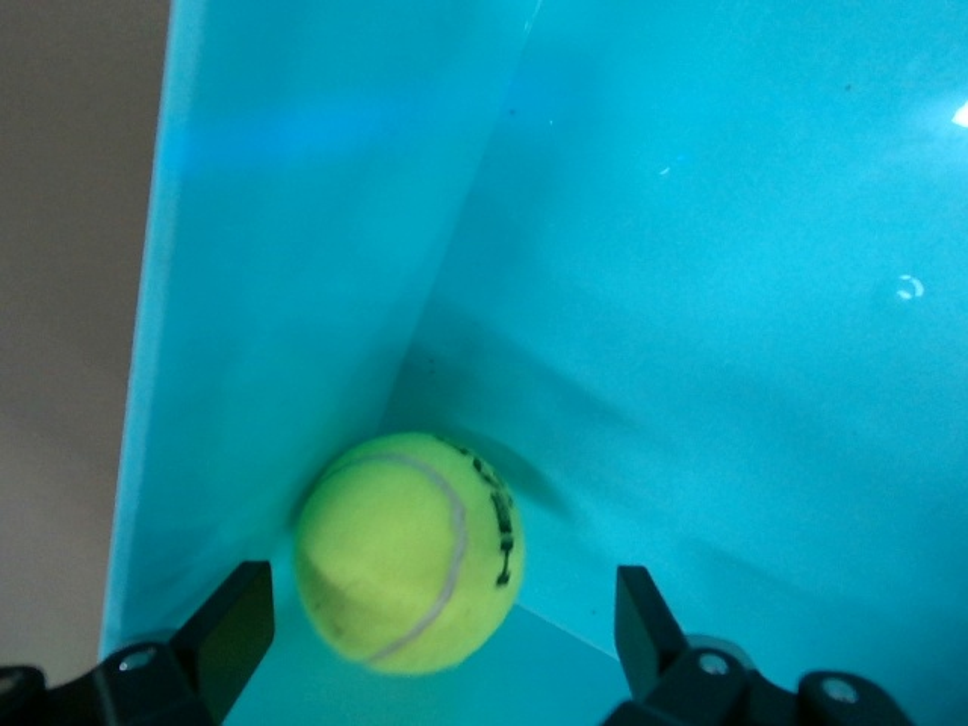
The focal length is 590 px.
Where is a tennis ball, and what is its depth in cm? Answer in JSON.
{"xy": [409, 533], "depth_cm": 14.7}
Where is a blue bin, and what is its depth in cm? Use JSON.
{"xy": [637, 248], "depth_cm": 15.4}
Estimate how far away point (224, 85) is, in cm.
7.1
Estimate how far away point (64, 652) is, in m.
0.324
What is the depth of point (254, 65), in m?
0.073
